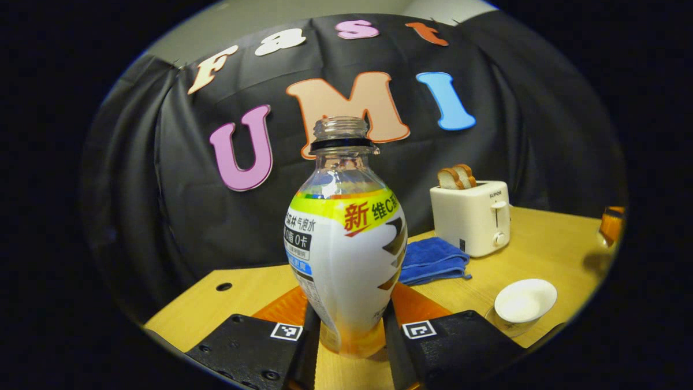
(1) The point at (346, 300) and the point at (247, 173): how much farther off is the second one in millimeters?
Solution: 503 mm.
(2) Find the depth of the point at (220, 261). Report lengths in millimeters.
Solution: 606 mm.
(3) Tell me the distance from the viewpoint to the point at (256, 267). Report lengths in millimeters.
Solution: 571 mm.
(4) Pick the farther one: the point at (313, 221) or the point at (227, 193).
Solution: The point at (227, 193).
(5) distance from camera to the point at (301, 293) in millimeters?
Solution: 103 mm.
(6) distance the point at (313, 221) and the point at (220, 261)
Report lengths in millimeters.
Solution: 808 mm.
